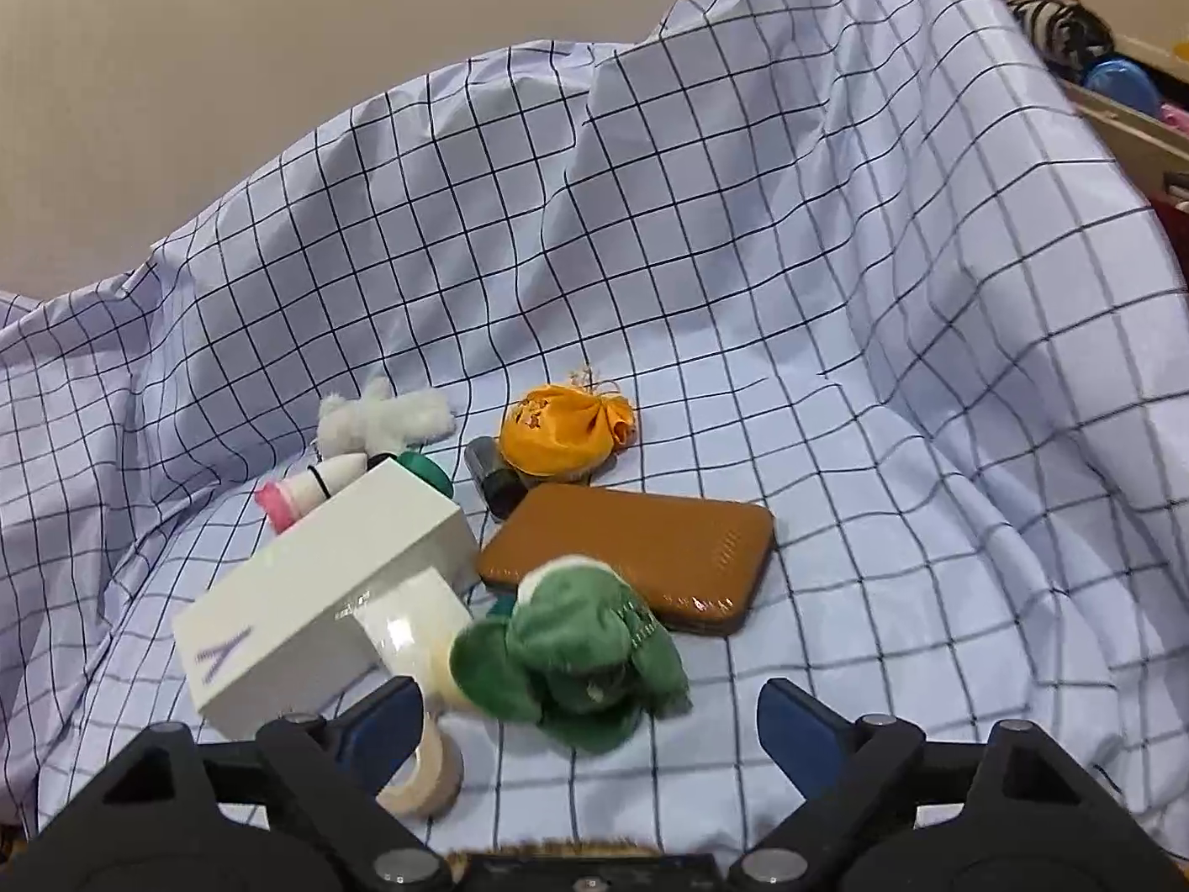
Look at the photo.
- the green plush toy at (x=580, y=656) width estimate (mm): 69
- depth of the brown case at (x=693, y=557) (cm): 29.6
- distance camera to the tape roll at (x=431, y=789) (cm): 23.2
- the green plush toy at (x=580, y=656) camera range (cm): 21.4
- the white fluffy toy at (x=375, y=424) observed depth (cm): 44.9
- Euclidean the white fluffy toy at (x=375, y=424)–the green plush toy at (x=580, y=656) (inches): 12.2
